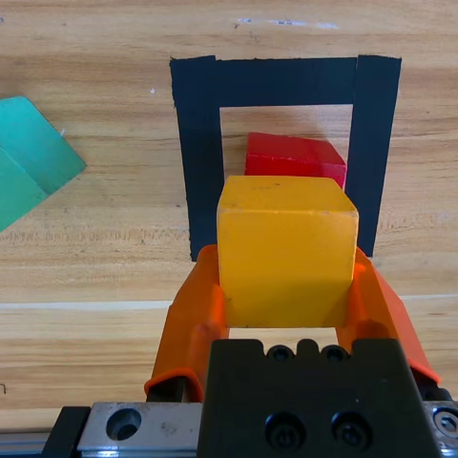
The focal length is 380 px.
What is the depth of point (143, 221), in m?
0.199
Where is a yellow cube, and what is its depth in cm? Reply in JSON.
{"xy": [286, 248], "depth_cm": 11.5}
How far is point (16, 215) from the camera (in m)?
0.151
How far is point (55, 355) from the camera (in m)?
0.240
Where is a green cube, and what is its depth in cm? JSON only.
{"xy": [8, 176], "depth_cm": 14.4}
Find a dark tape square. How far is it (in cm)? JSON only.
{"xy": [199, 143], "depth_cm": 18.1}
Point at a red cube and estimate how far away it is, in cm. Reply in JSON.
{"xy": [294, 157], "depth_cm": 14.8}
